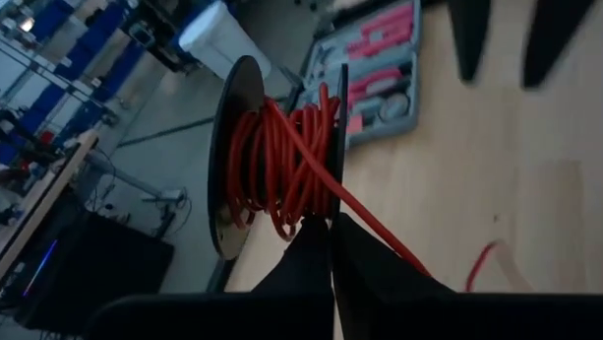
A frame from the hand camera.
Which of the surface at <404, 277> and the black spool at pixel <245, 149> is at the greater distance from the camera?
black spool at pixel <245, 149>
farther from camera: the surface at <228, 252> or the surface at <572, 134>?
surface at <572, 134>
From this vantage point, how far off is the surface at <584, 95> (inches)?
11.3
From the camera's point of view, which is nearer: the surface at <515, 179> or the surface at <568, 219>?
surface at <568, 219>
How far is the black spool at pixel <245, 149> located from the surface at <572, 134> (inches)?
12.1
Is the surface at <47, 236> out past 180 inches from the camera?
No
